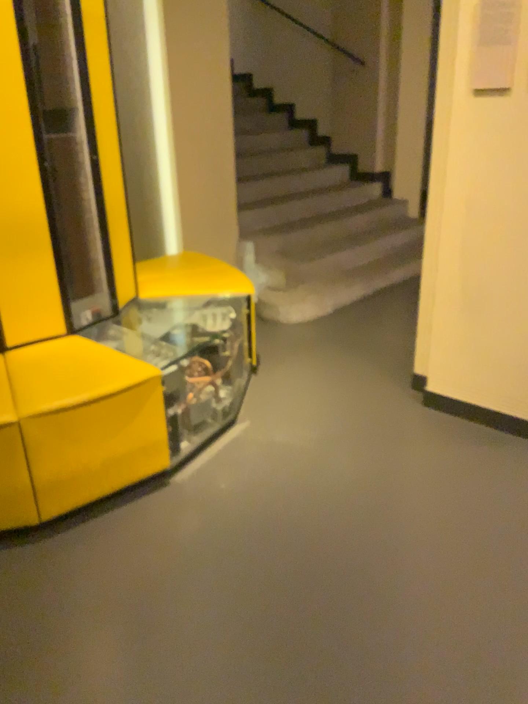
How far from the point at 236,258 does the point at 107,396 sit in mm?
2291

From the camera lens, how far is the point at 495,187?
2322mm

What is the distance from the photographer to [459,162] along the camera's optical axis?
2.39 m

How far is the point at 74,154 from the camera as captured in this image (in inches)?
94.6

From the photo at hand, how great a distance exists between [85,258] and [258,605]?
1.58 metres

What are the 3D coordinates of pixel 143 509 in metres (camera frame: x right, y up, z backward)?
(-0.45, -0.61, -2.22)

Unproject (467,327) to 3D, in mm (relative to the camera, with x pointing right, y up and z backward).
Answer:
(900, 75, -2609)

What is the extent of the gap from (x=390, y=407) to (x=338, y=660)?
147 centimetres

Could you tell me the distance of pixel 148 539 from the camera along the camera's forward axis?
206cm

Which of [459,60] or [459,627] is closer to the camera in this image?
[459,627]

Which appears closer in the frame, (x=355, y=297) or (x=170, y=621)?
(x=170, y=621)

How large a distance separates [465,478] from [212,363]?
1210 mm

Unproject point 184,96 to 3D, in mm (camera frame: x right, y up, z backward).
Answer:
(-500, 1579, -3779)

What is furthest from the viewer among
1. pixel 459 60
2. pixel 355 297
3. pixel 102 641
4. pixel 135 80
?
pixel 355 297

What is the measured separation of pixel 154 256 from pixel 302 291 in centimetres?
106

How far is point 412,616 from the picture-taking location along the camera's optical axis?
1.72 meters

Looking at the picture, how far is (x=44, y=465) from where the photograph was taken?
1.99 metres

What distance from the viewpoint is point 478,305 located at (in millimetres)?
2535

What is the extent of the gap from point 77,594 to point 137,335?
113 cm

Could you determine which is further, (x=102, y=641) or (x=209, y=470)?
(x=209, y=470)

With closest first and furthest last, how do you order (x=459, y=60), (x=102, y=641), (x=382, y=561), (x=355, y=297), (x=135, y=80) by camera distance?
(x=102, y=641), (x=382, y=561), (x=459, y=60), (x=135, y=80), (x=355, y=297)

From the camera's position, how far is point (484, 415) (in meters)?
2.66

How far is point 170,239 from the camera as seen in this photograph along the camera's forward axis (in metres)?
4.00
